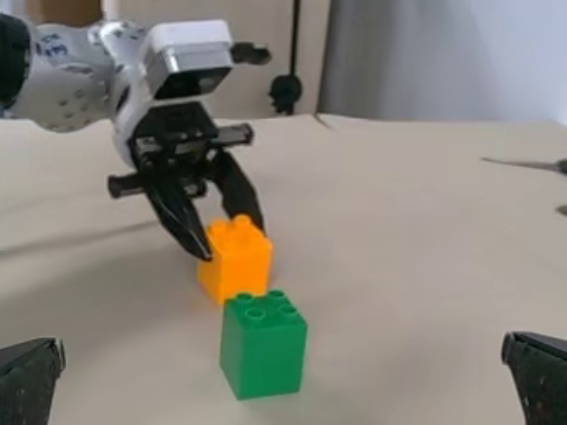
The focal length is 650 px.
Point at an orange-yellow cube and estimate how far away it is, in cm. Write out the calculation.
Position in the image: (239, 267)
Edge pixels: (211, 261), (271, 261)
Apparent size = 271 - 211 = 60 px
Actual size ≈ 3.4 cm
Distance from the camera = focal length × actual size / apparent size = 650 × 3.4 / 60 = 36.8 cm
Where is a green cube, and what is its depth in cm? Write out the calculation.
Position in the image: (264, 330)
Edge pixels: (264, 297), (264, 396)
Apparent size = 396 - 297 = 99 px
Actual size ≈ 4.6 cm
Distance from the camera = focal length × actual size / apparent size = 650 × 4.6 / 99 = 30.2 cm
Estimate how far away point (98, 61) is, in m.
0.416
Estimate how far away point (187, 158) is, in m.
0.407
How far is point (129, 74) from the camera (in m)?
0.409
